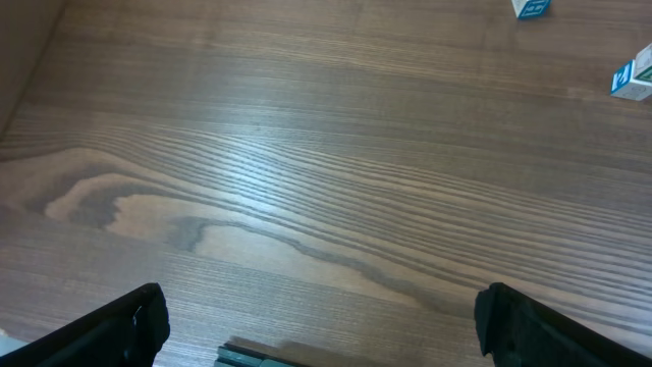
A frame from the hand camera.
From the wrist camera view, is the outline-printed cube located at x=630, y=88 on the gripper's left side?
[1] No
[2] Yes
1
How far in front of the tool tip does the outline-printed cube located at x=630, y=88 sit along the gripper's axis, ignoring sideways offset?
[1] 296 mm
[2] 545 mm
1
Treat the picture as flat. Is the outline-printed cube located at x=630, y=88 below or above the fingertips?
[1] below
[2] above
2
